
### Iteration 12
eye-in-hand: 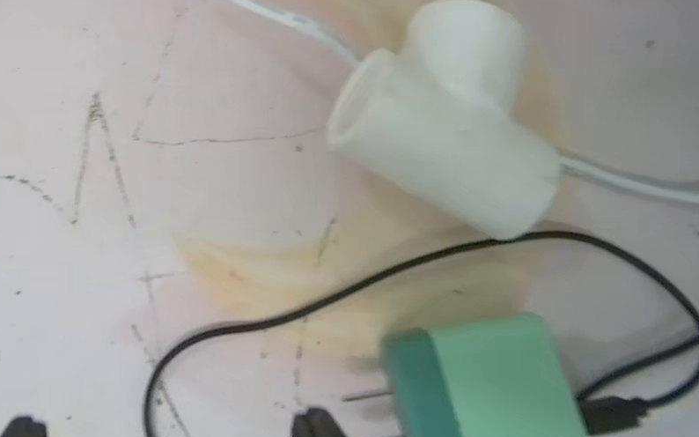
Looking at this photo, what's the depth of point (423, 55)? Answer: 20.0 centimetres.

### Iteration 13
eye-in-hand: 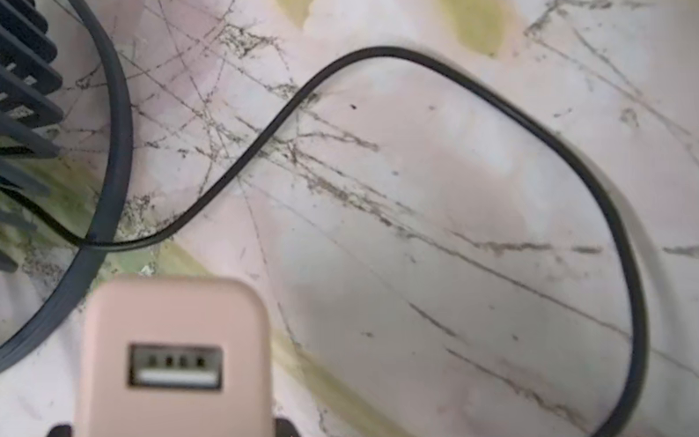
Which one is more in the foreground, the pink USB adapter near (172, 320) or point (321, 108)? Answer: The pink USB adapter near (172, 320).
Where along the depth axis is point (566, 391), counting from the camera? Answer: 16.9 centimetres.
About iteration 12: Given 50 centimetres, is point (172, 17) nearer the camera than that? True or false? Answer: True.
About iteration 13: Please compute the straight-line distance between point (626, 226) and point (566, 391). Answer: 3.9 centimetres.
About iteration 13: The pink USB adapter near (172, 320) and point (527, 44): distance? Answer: 13.3 centimetres.
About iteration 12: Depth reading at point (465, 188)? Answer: 19.8 centimetres.
